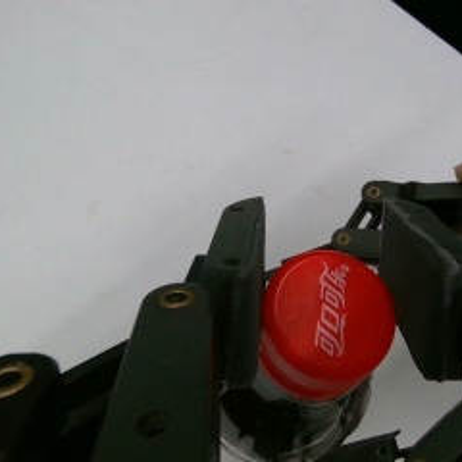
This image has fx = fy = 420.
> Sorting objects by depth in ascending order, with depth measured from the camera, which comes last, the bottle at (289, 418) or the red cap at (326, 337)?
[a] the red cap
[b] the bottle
b
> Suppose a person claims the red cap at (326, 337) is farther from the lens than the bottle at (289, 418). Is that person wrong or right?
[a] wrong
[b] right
a
